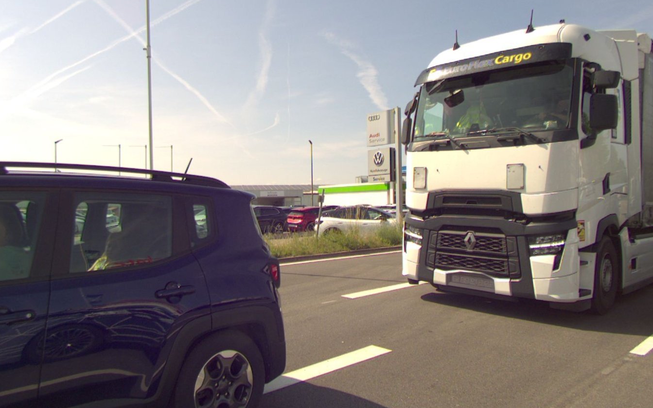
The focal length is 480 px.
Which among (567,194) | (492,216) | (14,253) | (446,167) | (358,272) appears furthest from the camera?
(358,272)

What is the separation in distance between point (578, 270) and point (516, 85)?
285cm

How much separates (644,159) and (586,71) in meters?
2.18

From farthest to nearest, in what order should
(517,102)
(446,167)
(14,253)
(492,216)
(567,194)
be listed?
1. (517,102)
2. (446,167)
3. (492,216)
4. (567,194)
5. (14,253)

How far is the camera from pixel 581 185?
20.4ft

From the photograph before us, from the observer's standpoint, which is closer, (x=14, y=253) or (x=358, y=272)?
(x=14, y=253)

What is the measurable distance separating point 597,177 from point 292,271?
551 cm

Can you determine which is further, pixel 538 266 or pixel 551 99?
pixel 551 99

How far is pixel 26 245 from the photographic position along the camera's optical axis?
237cm

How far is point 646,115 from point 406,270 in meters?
4.33

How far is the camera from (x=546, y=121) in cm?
640

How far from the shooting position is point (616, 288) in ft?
23.3

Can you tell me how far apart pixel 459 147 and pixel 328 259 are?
560 cm

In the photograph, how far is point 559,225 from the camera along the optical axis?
616 centimetres

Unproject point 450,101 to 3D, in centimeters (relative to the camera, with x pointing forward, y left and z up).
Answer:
(821, -199, 161)

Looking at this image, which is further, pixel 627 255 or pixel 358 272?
pixel 358 272

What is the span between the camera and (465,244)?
6912mm

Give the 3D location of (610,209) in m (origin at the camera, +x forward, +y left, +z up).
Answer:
(6.84, -3.68, -0.07)

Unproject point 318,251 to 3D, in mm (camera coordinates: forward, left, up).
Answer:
(12531, 222, -1172)

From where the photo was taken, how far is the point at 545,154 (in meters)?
6.24

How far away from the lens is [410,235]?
298 inches

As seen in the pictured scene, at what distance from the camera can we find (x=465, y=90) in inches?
331

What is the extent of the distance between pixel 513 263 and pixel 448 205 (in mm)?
1184
